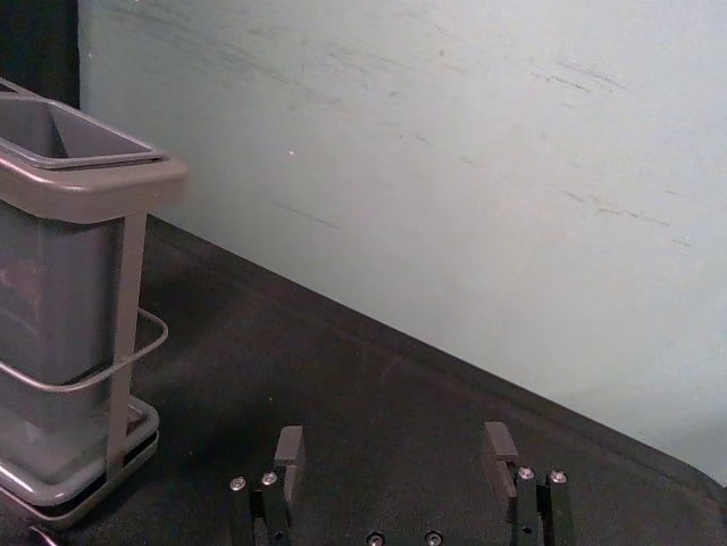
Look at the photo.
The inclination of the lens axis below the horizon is 35 degrees.
